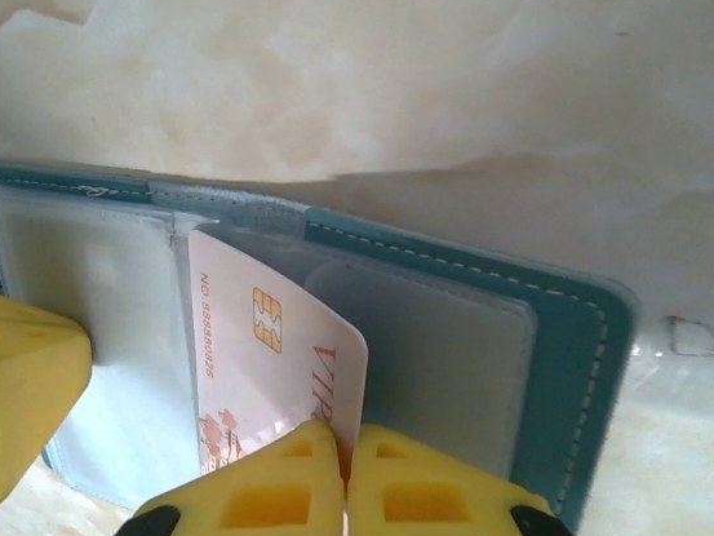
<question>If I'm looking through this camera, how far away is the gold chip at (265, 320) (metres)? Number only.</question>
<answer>0.101</answer>
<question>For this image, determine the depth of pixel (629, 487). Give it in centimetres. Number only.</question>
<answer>10.8</answer>
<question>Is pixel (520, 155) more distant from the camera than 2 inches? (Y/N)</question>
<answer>Y</answer>
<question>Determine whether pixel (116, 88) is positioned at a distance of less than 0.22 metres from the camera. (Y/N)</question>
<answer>Y</answer>
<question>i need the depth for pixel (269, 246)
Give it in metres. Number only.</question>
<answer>0.108</answer>
